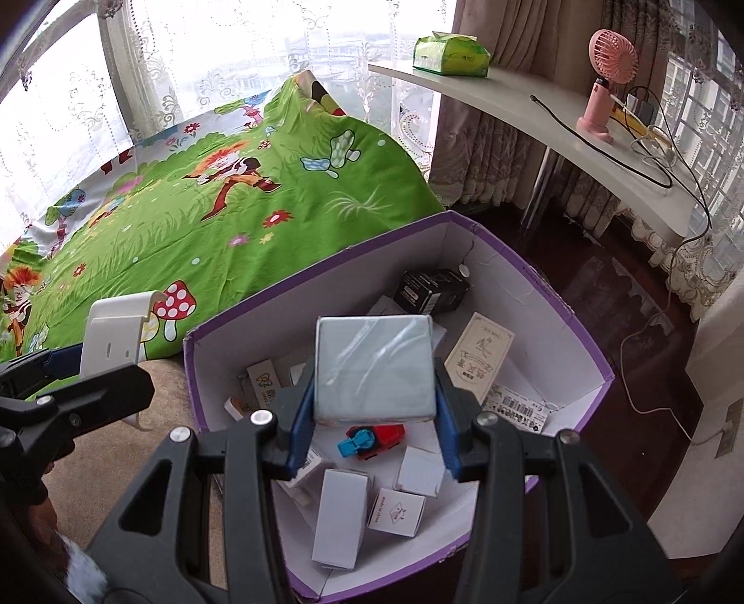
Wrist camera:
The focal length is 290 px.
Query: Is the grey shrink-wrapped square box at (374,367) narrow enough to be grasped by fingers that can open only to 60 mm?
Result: Yes
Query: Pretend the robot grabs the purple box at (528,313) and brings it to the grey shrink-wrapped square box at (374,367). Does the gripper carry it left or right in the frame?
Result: Left
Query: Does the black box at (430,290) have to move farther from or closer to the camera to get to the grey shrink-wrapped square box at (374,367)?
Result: Closer
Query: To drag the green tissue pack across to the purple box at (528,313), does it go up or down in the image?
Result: Down
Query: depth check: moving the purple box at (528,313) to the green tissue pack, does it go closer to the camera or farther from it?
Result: Farther
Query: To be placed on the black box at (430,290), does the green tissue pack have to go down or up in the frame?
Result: Down
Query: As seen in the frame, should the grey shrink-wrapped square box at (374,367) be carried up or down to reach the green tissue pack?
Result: Up
